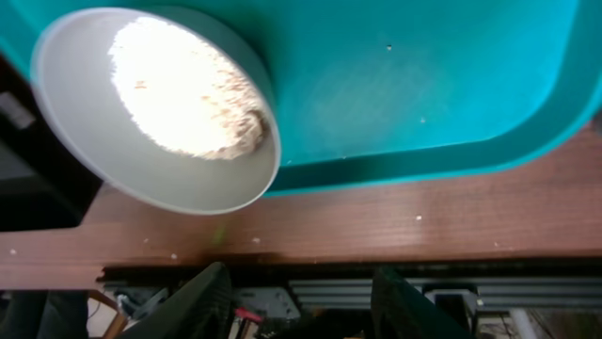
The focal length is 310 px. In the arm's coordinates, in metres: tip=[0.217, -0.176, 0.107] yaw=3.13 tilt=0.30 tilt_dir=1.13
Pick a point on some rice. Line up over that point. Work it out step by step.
Rice: at (191, 99)
Going straight down, the gripper lands at: (327, 101)
Offset right in the picture ~ -0.078 m
Offset up in the picture ~ 0.002 m
Picture right, in the arm's axes = (cos(yaw), sin(yaw)) = (cos(3.13), sin(3.13)) = (-1.000, 0.012)
Picture up, in the arm's axes = (-sin(yaw), cos(yaw)) = (-0.012, -1.000)
Move = offset right * picture right + offset up * picture up = -0.078 * (-1.000, 0.012) + 0.002 * (-0.012, -1.000) = (0.078, -0.003) m
New position = tip + move = (0.217, -0.176) + (0.078, -0.003) = (0.295, -0.179) m
Length of the move = sqrt(0.078**2 + (-0.003)**2) = 0.078 m
Lined up before moving (within 0.02 m)? 0.078 >= 0.02, so no
